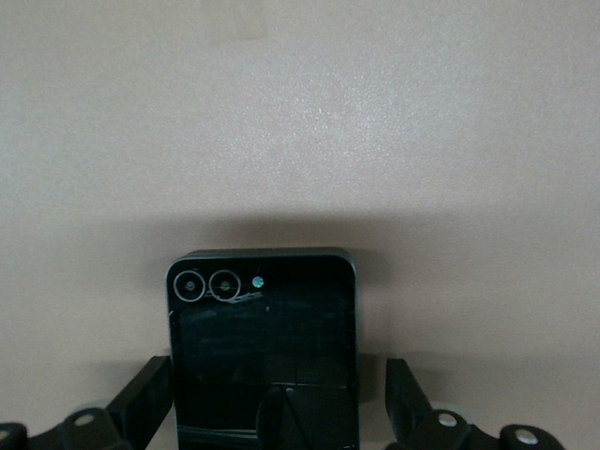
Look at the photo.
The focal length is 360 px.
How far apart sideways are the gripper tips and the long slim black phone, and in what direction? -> Just about 0.4 centimetres to the left.
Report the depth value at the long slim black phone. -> It's 12.9 centimetres away.
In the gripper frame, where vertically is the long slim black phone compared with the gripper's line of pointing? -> About 3.2 centimetres up.
